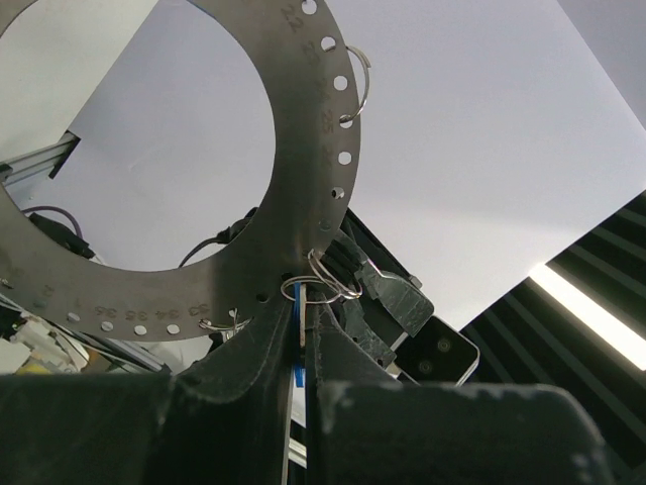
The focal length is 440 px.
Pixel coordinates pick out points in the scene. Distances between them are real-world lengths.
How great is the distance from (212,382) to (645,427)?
7.417ft

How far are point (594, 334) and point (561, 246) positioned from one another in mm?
1483

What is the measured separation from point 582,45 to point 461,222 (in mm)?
383

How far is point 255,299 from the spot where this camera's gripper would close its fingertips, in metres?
0.02

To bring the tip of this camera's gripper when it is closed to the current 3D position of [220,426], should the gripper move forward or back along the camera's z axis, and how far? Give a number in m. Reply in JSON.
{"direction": "back", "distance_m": 0.103}

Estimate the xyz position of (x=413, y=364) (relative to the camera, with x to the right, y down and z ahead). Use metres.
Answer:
(0.057, 0.077, 0.277)

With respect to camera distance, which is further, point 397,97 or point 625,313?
point 625,313

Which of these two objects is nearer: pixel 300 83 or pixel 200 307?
pixel 300 83

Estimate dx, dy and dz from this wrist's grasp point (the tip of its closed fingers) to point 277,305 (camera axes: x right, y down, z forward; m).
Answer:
(-0.006, -0.001, -0.026)

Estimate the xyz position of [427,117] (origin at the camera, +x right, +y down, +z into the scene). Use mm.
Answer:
(193, -230, 814)

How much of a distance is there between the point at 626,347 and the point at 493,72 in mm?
1767

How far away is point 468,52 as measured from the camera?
78.2 centimetres

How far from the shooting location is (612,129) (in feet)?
2.83

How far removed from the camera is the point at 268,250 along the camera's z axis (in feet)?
0.50

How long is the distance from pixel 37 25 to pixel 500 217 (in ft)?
2.69

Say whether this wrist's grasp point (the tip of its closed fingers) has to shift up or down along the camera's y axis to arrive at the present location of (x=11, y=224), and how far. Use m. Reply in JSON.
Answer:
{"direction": "up", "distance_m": 0.025}

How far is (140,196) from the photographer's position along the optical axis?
31.68 inches

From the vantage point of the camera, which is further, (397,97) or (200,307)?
(397,97)

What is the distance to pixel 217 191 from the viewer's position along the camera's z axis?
2.680 ft

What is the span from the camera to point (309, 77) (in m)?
0.13

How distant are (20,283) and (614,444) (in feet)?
7.49

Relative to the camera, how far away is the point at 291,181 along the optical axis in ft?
0.48

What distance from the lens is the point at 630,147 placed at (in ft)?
2.89

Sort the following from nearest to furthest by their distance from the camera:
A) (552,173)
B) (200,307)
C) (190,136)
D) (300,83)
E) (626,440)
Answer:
1. (300,83)
2. (200,307)
3. (190,136)
4. (552,173)
5. (626,440)

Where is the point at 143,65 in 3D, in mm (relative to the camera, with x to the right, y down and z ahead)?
(-302, -298, 729)

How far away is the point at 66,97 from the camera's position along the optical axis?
584 millimetres

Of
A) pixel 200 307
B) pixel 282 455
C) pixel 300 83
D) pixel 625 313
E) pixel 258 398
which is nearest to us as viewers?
pixel 258 398
